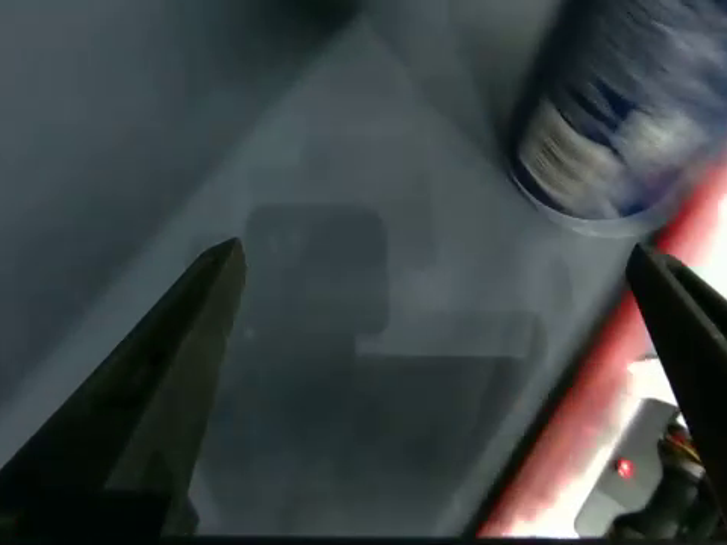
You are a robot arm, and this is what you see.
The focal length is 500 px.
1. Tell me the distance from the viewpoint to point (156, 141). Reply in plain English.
The camera is separated from point (156, 141) by 7.4 inches.
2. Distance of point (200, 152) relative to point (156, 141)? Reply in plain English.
Measured point to point, point (156, 141) and point (200, 152) are 0.7 inches apart.
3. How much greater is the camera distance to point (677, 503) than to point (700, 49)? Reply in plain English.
From the camera, point (677, 503) is more distant than point (700, 49) by 27.0 inches.
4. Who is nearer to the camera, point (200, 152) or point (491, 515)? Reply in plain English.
Of point (200, 152) and point (491, 515), nearest the camera position is point (491, 515).
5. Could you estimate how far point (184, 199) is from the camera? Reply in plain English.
In camera coordinates, point (184, 199) has a depth of 7.0 inches.
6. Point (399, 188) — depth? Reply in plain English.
In this image, the depth of point (399, 188) is roughly 6.7 inches.
